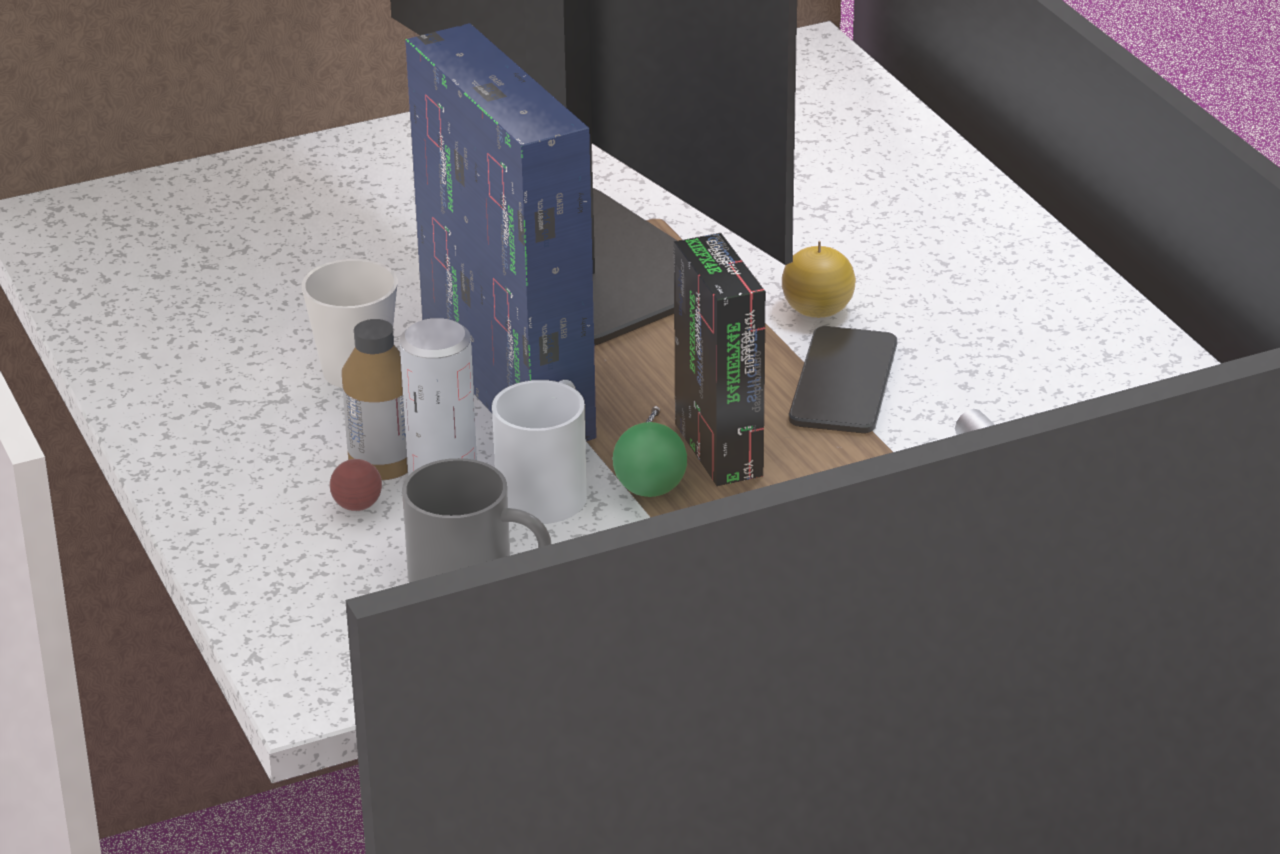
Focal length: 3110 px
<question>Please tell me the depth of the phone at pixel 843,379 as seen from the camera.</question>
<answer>2.49 m</answer>
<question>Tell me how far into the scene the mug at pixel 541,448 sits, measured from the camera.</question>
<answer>2.31 m</answer>
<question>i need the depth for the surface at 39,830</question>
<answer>2.21 m</answer>
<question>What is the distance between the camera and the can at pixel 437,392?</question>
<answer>2.32 m</answer>
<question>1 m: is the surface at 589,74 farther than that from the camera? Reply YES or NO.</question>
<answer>YES</answer>
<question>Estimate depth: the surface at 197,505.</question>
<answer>2.37 m</answer>
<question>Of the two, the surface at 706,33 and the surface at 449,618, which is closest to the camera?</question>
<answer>the surface at 449,618</answer>
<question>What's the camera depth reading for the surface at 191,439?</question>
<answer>2.45 m</answer>
